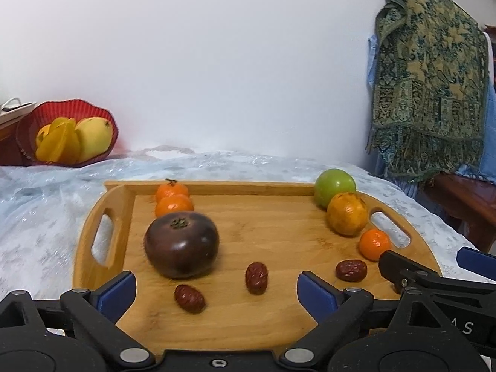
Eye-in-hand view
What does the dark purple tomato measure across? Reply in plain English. In reality, the dark purple tomato is 0.062 m wide.
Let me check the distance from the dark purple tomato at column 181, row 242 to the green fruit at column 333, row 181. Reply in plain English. The actual distance between the dark purple tomato at column 181, row 242 and the green fruit at column 333, row 181 is close to 0.227 m.
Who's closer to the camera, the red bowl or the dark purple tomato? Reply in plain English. Of the red bowl and the dark purple tomato, the lower depth value goes to the dark purple tomato.
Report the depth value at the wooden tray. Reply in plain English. From the viewpoint of this photo, the wooden tray is 0.328 m away.
